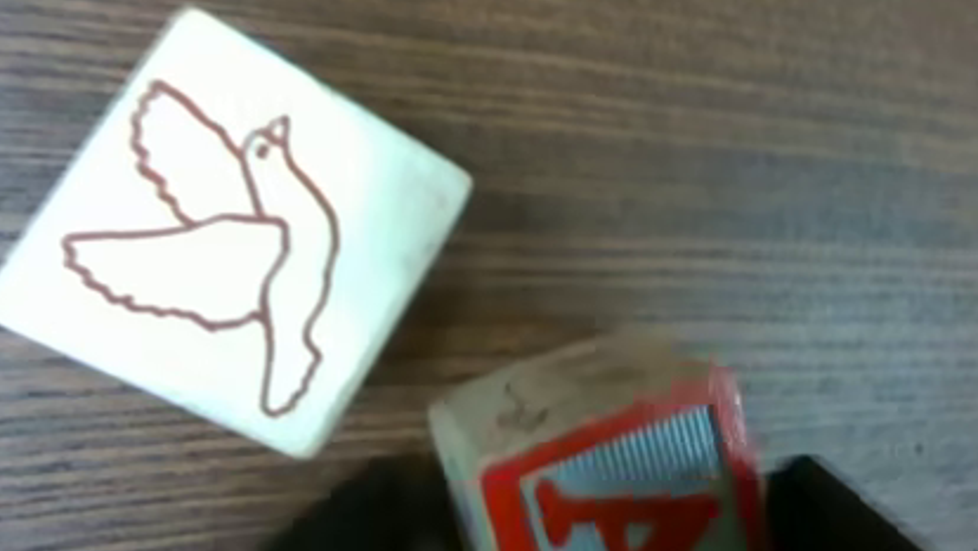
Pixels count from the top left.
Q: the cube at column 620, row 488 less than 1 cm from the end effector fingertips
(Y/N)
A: N.
